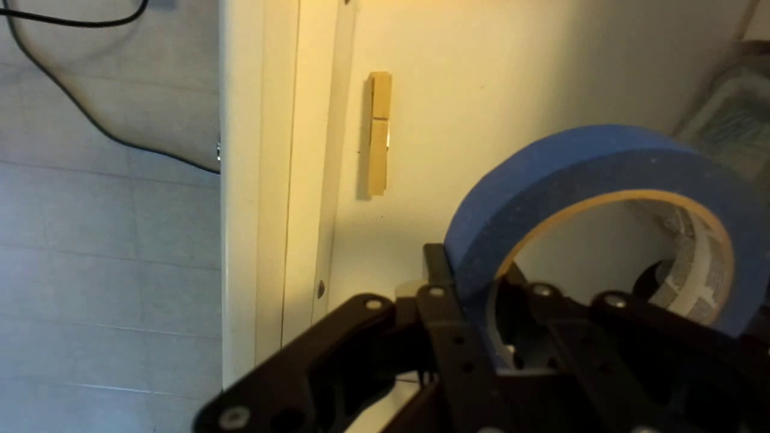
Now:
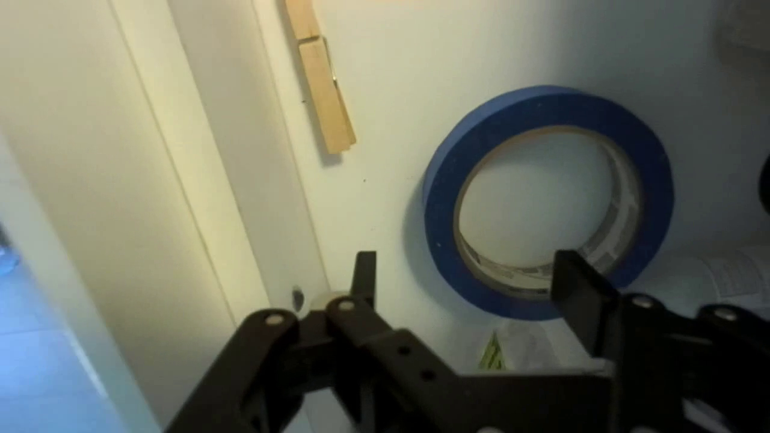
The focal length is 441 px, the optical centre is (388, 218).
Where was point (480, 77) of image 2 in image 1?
[482, 173]
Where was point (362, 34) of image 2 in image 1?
[415, 123]
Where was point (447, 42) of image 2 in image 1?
[468, 145]
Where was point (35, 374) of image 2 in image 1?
out of view
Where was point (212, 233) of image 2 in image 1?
[296, 236]
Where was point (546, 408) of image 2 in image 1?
on the gripper
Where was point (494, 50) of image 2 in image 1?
[496, 160]
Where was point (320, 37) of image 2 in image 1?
[388, 119]
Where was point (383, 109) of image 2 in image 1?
[412, 174]
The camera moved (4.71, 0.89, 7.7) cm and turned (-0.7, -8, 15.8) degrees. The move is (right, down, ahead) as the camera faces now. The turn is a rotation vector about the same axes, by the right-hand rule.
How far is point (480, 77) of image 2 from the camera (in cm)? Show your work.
Match in image 1: (482, 173)
Lens distortion: small
With the camera's turn undone = (482, 173) rotated by (0.7, 8, -15.8) degrees = (531, 132)
Disparity in y = 132 - 77 = 55 px
Pixels from centre = 132 - 218 = -86 px
Depth = (focal length · move down - pixels from centre · move ahead) / disparity = (441 · 0.89 - (-86) · 7.7) / 55 = (392.49 - (-662.2)) / 55 = 1054.69 / 55 = 19.2 cm
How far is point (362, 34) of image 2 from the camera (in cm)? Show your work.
Match in image 1: (415, 123)
Lens distortion: small
With the camera's turn undone = (415, 123) rotated by (0.7, 8, -15.8) degrees = (449, 104)
Disparity in x = 449 - 362 = 87 px
Pixels from centre = 449 - 388 = 61 px
Depth = (focal length · move right - pixels from centre · move ahead) / disparity = (441 · 4.71 - 61 · 7.7) / 87 = (2077.11 - 469.7) / 87 = 1607.41 / 87 = 18.5 cm
